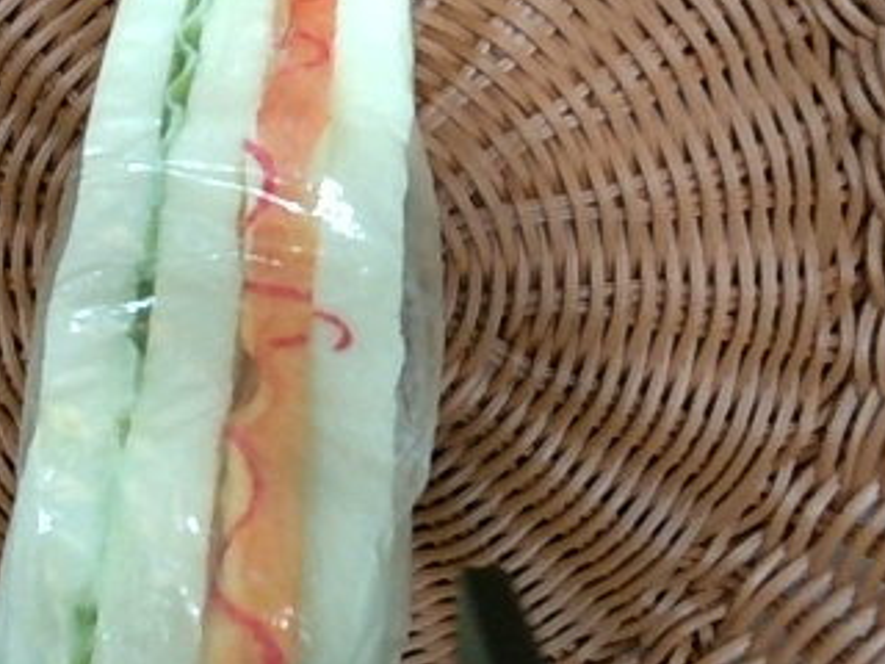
If the image were rotated a full 360 degrees, which side would the sandwich at (230, 419) be on, left or right?
left

A person stands in front of the camera, facing it. Which of their hands, left or right, is nearer to the basket at (745, 136)?
left

